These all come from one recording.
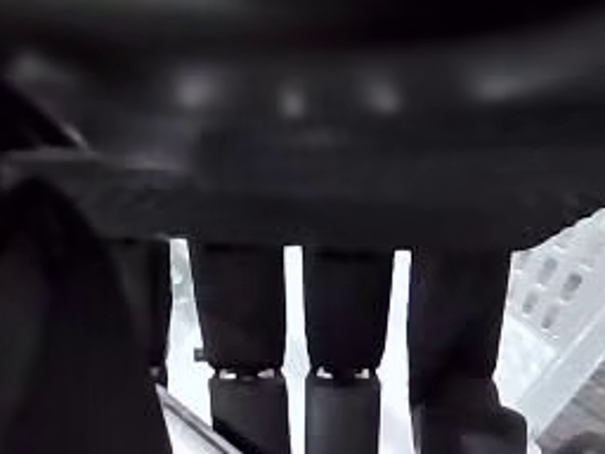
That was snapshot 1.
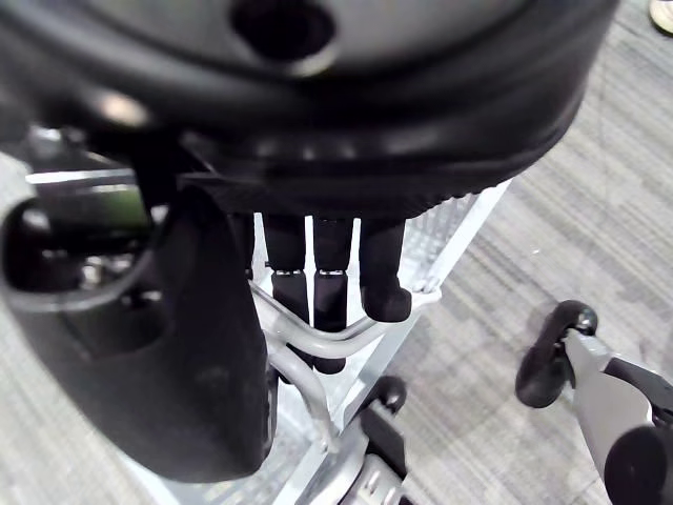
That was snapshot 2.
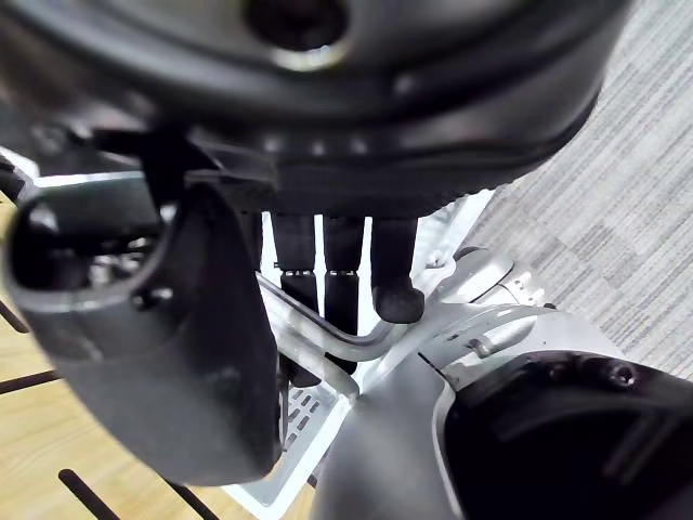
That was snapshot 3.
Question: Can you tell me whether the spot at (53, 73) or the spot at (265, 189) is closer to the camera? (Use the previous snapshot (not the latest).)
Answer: spot at (53, 73)

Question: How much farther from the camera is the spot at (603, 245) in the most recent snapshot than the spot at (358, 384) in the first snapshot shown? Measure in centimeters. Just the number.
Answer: 42.9

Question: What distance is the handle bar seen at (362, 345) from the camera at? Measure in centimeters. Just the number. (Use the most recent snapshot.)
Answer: 11.3

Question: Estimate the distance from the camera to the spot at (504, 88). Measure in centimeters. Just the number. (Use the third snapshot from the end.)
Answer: 5.3

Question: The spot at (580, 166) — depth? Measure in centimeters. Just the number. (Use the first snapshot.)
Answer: 6.2

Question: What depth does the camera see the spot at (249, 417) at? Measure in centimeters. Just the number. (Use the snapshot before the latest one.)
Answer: 7.2

